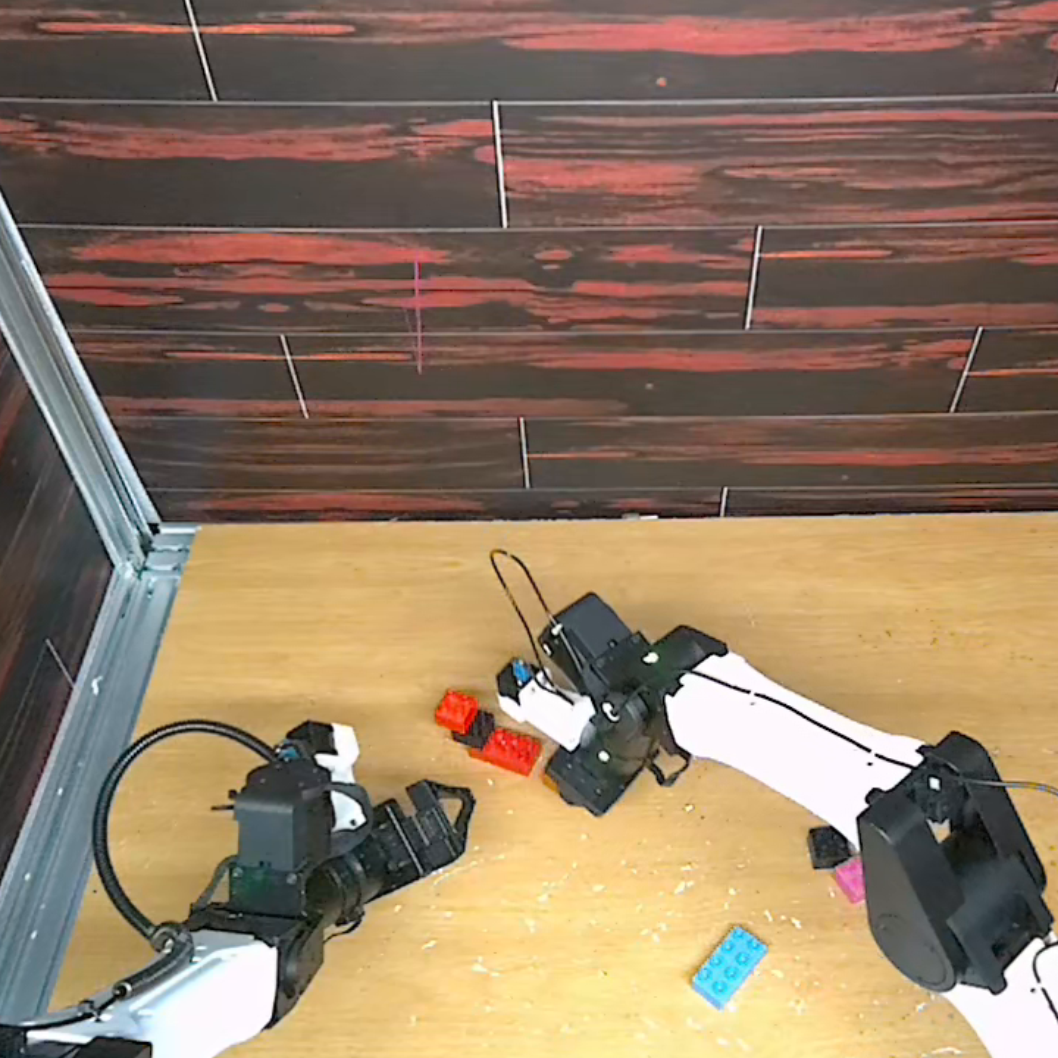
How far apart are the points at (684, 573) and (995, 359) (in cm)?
38.5
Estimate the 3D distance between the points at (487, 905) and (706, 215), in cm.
63.5
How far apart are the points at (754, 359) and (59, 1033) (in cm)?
84.0
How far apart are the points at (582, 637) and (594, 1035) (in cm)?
32.9
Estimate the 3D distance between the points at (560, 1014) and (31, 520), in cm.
69.9
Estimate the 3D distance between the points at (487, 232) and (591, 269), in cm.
9.9
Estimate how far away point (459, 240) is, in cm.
96.1
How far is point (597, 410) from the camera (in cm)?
111.7
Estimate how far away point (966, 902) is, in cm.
62.0
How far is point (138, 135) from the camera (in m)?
0.889
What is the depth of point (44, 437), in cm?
109.6
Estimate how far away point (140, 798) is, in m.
1.021
